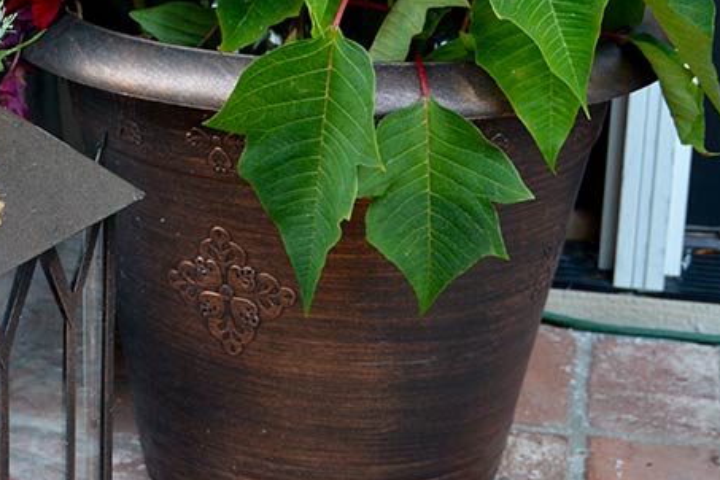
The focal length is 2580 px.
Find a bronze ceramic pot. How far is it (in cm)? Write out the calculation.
Position in the image: (334, 366)
Endpoints: (32, 53), (488, 477)
Size in the image = √((488 - 32)² + (477 - 53)²) = 623 px
Physical size ≈ 40.4 cm
Depth = focal length × physical size / size in the image = 2580 × 40.4 / 623 = 167.3 cm
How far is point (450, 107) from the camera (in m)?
1.57
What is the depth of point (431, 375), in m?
1.67
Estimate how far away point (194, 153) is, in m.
1.64
